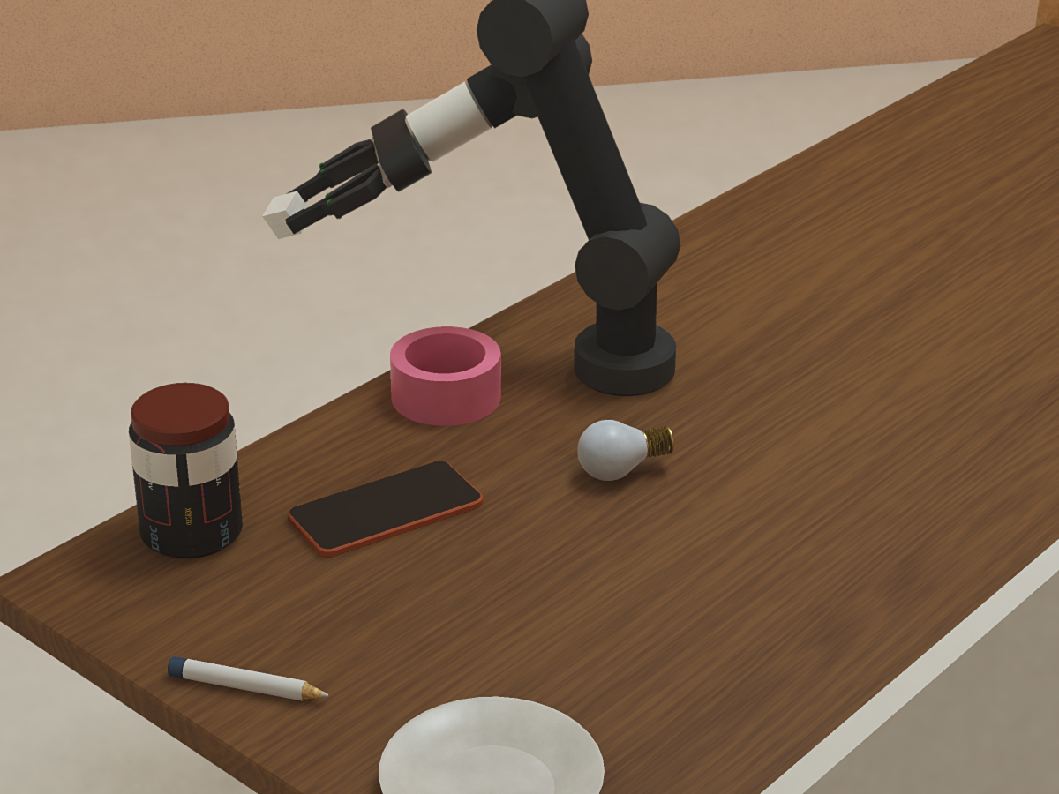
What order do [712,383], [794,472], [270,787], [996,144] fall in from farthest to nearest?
[996,144] > [712,383] > [794,472] > [270,787]

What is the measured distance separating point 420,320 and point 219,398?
5.648ft

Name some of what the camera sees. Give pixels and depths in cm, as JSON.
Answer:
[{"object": "bulb", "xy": [619, 448], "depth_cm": 182.8}, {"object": "marker", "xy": [243, 679], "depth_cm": 159.7}]

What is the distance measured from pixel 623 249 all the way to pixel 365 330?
1.550 m

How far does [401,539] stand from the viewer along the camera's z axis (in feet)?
5.842

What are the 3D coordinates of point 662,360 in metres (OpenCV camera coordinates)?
(0.126, -0.035, 1.980)

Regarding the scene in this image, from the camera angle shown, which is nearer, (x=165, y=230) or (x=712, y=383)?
(x=712, y=383)

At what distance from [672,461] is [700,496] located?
2.35 inches

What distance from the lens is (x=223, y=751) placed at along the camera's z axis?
155.6cm

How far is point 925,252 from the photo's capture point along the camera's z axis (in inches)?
88.45

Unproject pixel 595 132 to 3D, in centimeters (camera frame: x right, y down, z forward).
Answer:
(6.0, -24.0, 189.5)

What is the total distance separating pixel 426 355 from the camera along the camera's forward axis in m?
1.997

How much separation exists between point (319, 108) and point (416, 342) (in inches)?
90.79

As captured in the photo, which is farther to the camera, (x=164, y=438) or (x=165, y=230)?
(x=165, y=230)

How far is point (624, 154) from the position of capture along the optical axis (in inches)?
158.19

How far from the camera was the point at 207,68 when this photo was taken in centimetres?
412.4

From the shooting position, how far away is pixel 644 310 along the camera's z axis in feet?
6.441

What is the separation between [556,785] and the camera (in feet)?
4.944
